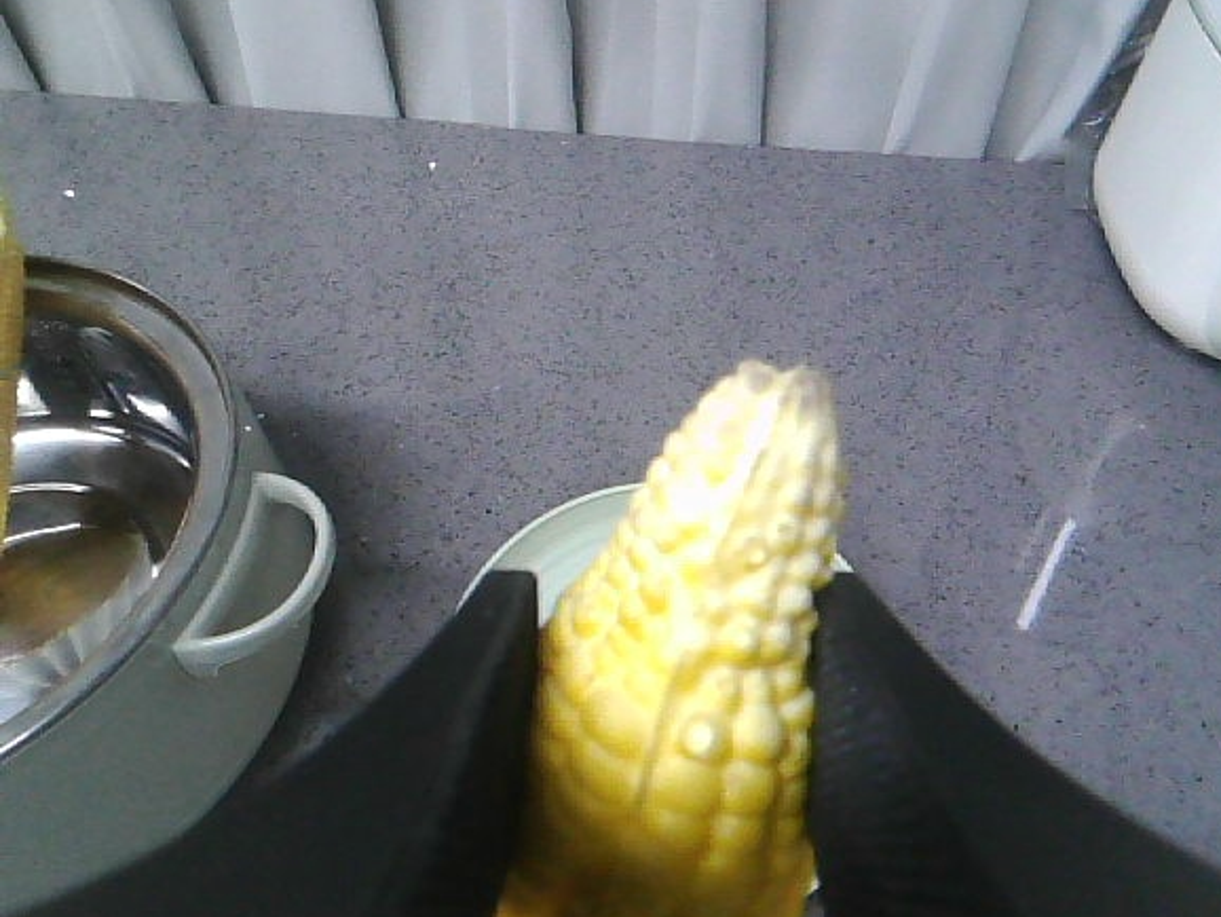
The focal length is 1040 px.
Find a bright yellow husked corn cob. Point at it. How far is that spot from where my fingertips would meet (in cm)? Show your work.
Where the fingertips would meet: pixel (673, 646), depth ~ 12.0 cm
Bright yellow husked corn cob: pixel (672, 710), depth ~ 10.4 cm
Forward = object depth - fingertip depth = 10.4 - 12.0 = -1.6 cm
Right of the fingertips ~ 0.0 cm
Down from the fingertips ~ 0.2 cm
Straight-line distance = sqrt(forward**2 + right**2 + down**2) = sqrt((-1.6)**2 + 0.0**2 + 0.2**2) = 1.6 cm
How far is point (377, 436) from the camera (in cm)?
56.0
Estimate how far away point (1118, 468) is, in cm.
56.2
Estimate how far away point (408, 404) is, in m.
0.57
